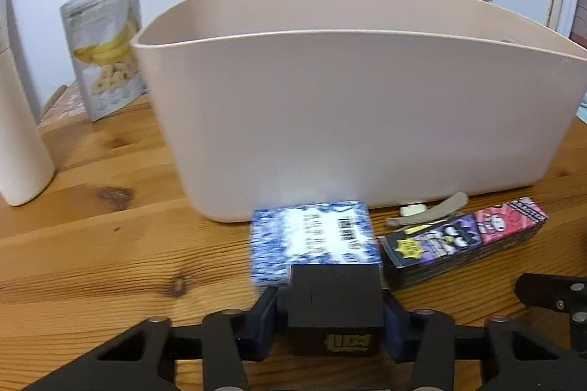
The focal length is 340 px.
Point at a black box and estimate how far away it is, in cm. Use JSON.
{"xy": [333, 303], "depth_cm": 12.9}
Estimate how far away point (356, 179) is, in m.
0.185
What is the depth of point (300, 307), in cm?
12.8
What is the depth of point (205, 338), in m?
0.084
